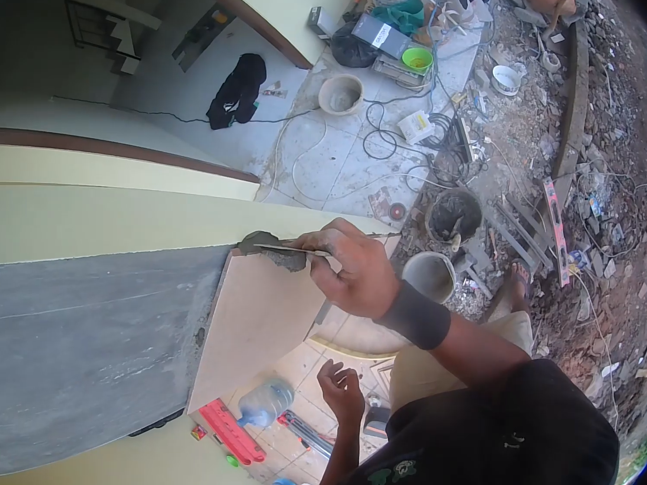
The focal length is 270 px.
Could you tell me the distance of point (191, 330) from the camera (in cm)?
28.5

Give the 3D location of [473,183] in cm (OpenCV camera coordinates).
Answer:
(79.9, -30.6, 122.5)

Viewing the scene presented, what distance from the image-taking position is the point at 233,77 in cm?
174.1

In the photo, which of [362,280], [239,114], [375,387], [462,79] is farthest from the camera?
[239,114]

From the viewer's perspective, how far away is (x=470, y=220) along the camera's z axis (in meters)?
1.122

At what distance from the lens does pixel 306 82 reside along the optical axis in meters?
1.530

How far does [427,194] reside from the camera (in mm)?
1326

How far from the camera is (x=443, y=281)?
125.9 centimetres

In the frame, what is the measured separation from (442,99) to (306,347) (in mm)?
1692

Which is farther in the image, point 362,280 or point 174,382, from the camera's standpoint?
point 174,382

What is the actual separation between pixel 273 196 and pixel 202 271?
1453mm

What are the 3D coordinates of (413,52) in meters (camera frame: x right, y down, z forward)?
(0.541, -1.082, 1.185)

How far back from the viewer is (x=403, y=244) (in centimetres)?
140.0

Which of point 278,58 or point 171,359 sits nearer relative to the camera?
point 171,359

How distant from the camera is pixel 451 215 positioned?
1202 mm

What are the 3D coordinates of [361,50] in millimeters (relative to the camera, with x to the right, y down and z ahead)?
(239, -1078, 1206)

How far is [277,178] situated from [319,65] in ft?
2.726

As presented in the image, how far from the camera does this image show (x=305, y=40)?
53.46 inches

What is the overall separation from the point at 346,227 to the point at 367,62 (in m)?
1.410

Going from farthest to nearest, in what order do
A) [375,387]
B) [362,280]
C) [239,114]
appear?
[239,114] → [375,387] → [362,280]

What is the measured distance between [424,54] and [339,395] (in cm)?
169.8

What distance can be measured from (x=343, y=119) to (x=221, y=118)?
3.174ft

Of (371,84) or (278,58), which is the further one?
(278,58)
